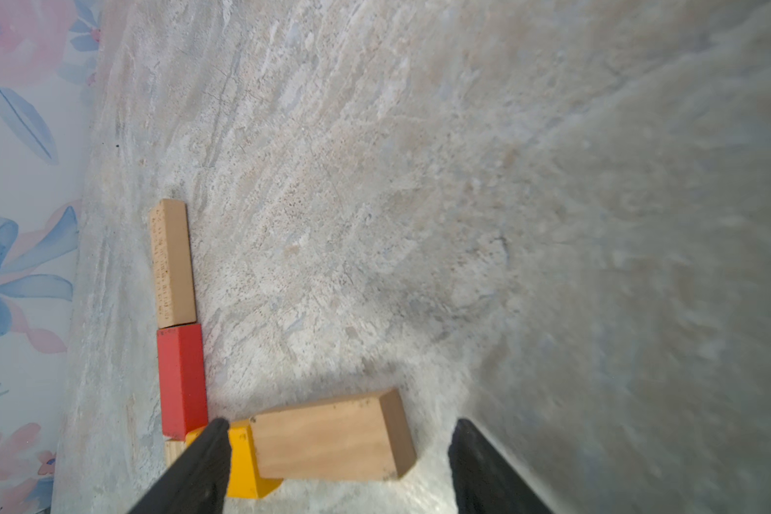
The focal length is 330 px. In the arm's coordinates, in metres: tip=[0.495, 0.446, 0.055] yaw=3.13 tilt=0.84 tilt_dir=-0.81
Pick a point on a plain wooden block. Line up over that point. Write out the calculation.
Plain wooden block: pixel (342, 438)
Going straight down, the gripper lands at: (379, 417)
Error right in the image ≈ -0.016 m
Error up in the image ≈ -0.010 m
Image right, in the arm's axes = (cos(yaw), sin(yaw)) = (cos(3.13), sin(3.13)) = (-1.000, 0.012)
Image up, in the arm's axes = (-sin(yaw), cos(yaw)) = (-0.012, -1.000)
Move = error right × image right + error up × image up = -0.016 × (-1.000, 0.012) + (-0.010) × (-0.012, -1.000) = (0.016, 0.010) m
New position = tip + move = (0.495, 0.446) + (0.016, 0.010) = (0.511, 0.456) m
Distance to move = √(0.016² + 0.010²) = 0.019 m
Lined up before the move (within 0.02 m)? 0.019 < 0.02, so yes
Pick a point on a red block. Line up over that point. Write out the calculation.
Red block: pixel (182, 381)
Going straight down, the gripper lands at: (379, 417)
Error right in the image ≈ -0.131 m
Error up in the image ≈ -0.011 m (measured in the arm's xy plane; from this camera angle, the point appears above the landing spot)
Image right, in the arm's axes = (cos(yaw), sin(yaw)) = (cos(3.13), sin(3.13)) = (-1.000, 0.012)
Image up, in the arm's axes = (-sin(yaw), cos(yaw)) = (-0.012, -1.000)
Move = error right × image right + error up × image up = -0.131 × (-1.000, 0.012) + (-0.011) × (-0.012, -1.000) = (0.131, 0.009) m
New position = tip + move = (0.495, 0.446) + (0.131, 0.009) = (0.626, 0.455) m
Distance to move = √(0.131² + 0.009²) = 0.131 m
Lined up before the move (within 0.02 m)? 0.131 ≥ 0.02, so no
